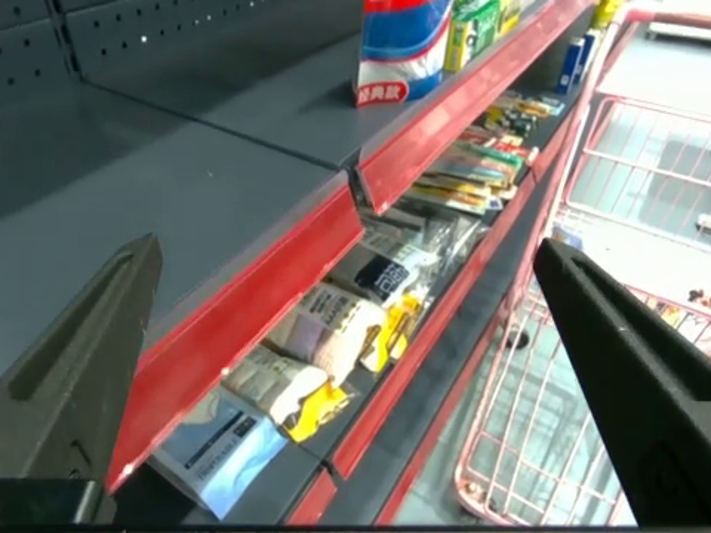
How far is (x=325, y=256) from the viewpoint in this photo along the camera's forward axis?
0.313 m

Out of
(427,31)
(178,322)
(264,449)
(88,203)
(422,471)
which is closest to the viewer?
(178,322)

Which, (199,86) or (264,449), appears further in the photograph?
(264,449)

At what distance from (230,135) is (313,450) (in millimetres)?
431

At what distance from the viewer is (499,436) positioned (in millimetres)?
1202

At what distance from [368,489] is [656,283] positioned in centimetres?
66.8

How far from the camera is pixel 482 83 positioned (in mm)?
497

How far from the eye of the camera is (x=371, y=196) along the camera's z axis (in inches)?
13.46

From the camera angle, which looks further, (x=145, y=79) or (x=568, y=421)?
(x=568, y=421)

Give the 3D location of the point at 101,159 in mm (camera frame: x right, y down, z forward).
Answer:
(-185, -78, 339)

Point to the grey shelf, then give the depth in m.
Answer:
(212, 176), 0.320 m

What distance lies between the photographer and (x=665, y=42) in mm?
3510

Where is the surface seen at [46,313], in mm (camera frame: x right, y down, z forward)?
(-152, 23, 225)

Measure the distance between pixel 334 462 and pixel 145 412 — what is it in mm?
449

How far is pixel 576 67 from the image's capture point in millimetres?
1457

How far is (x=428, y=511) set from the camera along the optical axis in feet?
3.541

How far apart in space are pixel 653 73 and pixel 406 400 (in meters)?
2.974

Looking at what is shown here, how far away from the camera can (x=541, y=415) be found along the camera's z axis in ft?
4.169
